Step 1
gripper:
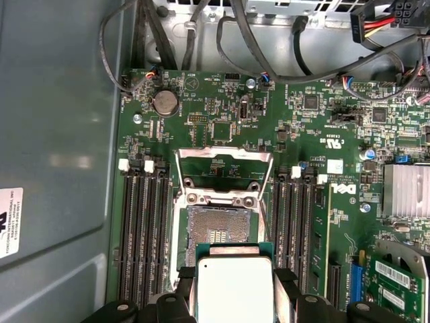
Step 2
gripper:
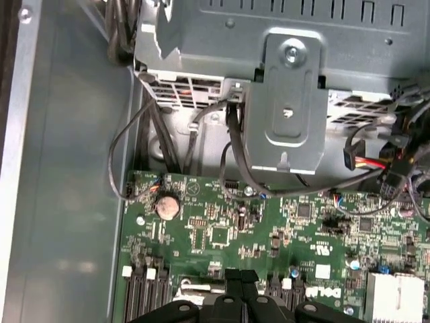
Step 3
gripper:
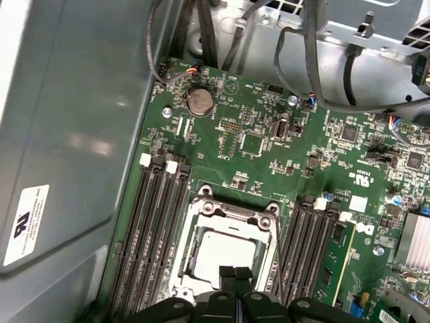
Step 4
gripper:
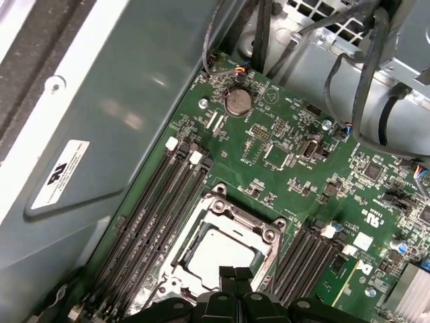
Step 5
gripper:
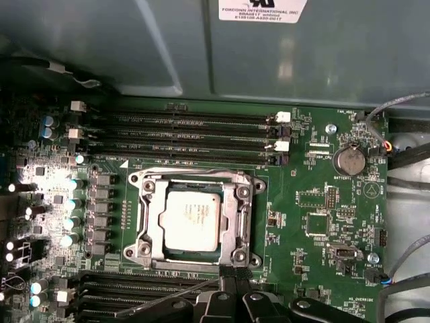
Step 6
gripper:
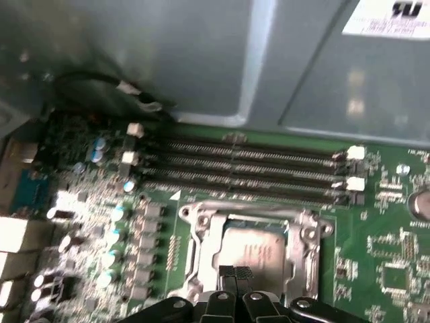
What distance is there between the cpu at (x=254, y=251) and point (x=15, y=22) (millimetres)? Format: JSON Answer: {"answer_mm": 169}
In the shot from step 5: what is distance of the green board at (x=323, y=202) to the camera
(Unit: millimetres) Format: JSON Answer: {"answer_mm": 199}
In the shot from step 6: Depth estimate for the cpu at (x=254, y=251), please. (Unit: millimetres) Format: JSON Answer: {"answer_mm": 168}
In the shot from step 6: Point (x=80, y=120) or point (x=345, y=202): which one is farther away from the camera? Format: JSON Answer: {"answer": "point (x=80, y=120)"}
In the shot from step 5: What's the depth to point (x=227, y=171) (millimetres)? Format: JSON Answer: {"answer_mm": 197}
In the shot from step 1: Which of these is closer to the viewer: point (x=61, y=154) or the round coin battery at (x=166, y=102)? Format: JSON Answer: {"answer": "point (x=61, y=154)"}
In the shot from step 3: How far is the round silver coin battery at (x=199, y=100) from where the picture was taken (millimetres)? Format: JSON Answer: {"answer_mm": 207}
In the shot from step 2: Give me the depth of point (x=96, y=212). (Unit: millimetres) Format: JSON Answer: {"answer_mm": 188}
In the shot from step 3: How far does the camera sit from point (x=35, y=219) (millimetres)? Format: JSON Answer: {"answer_mm": 109}
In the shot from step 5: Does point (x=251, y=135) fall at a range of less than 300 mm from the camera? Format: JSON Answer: {"answer": true}
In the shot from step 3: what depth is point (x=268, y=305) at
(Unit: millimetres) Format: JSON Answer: {"answer_mm": 100}
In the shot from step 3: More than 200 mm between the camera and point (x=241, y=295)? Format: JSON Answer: {"answer": false}
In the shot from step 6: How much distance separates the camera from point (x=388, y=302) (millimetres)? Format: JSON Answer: {"answer_mm": 166}
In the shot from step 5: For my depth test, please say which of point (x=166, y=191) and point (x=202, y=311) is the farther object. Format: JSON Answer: {"answer": "point (x=166, y=191)"}
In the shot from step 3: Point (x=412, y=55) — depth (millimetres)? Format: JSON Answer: {"answer_mm": 229}
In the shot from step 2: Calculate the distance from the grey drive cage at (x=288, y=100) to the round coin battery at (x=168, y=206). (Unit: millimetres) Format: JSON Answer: {"answer_mm": 135}
